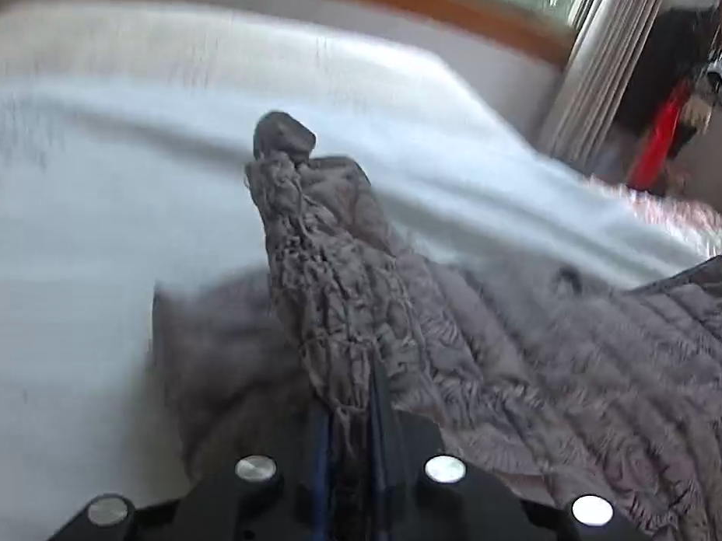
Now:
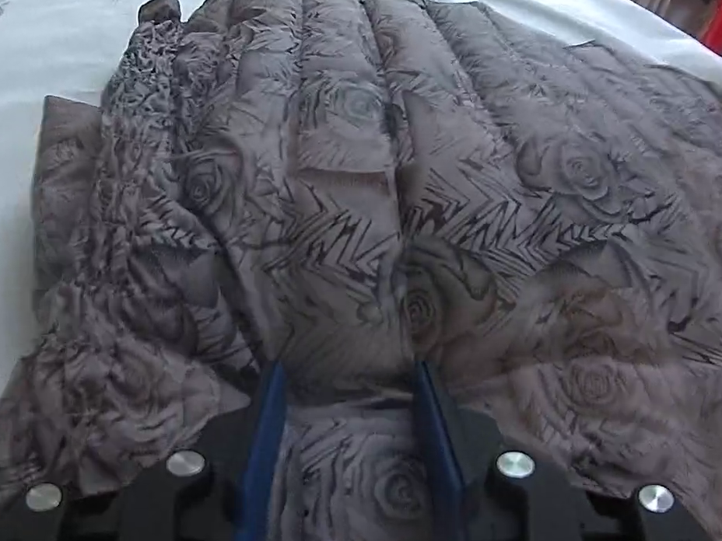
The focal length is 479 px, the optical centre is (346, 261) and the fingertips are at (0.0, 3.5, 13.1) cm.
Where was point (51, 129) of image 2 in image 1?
[170, 316]
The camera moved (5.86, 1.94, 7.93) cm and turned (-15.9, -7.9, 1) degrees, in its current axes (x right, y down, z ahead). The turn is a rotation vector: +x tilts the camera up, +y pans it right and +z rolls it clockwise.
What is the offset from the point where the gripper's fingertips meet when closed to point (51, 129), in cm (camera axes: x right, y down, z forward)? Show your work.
Same point in image 1: (170, 316)
Lens distortion: too large to triangulate
Depth ~ 15.0 cm
Right of the camera ~ -11.1 cm
Down from the camera ~ -5.0 cm
Offset = (right, down, depth) - fingertips = (-11.1, -5.0, 15.0) - (0.0, 3.5, 13.1) = (-11.1, -8.5, 1.9) cm
Between the fingers? no
